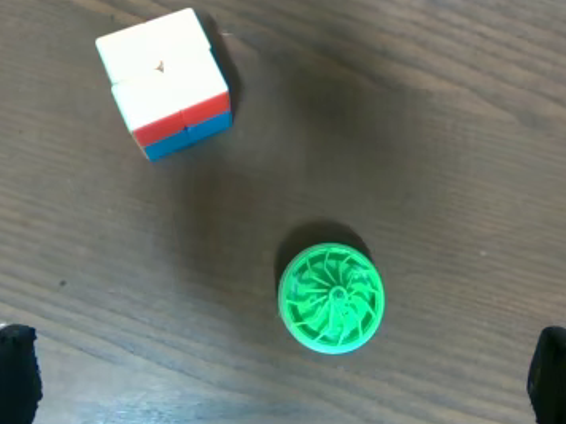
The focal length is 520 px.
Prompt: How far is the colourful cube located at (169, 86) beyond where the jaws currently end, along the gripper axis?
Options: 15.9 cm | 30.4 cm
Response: 15.9 cm

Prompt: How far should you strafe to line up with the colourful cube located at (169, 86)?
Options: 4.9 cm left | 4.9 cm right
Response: 4.9 cm left

